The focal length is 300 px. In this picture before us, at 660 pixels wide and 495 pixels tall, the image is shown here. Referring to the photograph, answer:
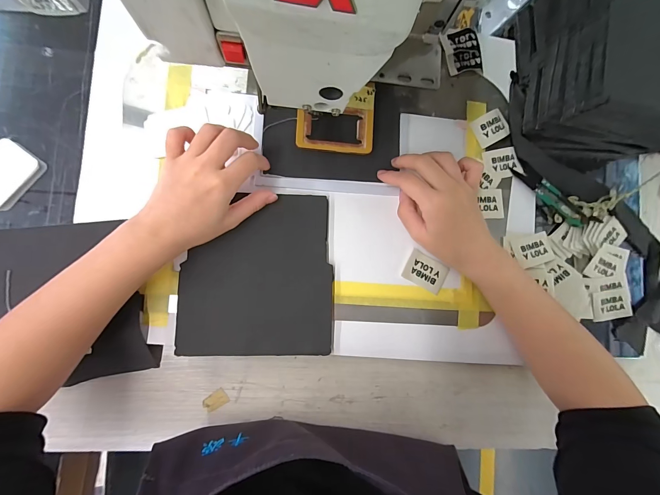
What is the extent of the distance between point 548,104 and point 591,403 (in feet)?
0.978

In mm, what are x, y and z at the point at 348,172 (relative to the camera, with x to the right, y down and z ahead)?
(21, -84, 336)

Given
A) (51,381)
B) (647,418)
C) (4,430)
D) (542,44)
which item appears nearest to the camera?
(4,430)

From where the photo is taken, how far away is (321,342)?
0.317 metres

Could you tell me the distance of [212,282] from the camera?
30.6cm

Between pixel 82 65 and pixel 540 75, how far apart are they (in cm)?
49.0

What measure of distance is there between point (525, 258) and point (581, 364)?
0.382 feet

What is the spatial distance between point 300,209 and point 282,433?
0.209 m

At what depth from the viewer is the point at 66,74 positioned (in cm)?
31.3

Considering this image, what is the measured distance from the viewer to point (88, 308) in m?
0.237

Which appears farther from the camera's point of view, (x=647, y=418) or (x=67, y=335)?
(x=647, y=418)

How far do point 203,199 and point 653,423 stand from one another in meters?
0.451

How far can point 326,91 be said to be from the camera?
22.7 centimetres

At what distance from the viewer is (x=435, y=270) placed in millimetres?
338

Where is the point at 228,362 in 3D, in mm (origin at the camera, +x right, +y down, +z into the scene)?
(-110, 125, 324)

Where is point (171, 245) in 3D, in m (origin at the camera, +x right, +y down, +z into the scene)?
(-0.142, -0.002, 0.268)

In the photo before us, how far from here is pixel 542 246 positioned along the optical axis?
1.146 ft

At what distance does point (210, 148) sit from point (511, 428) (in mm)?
444

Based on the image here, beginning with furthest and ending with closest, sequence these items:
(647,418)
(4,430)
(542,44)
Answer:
(542,44) > (647,418) > (4,430)

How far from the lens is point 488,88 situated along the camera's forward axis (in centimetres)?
36.2

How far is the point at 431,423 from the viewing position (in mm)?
346

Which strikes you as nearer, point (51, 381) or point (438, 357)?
point (51, 381)

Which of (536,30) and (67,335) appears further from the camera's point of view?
(536,30)
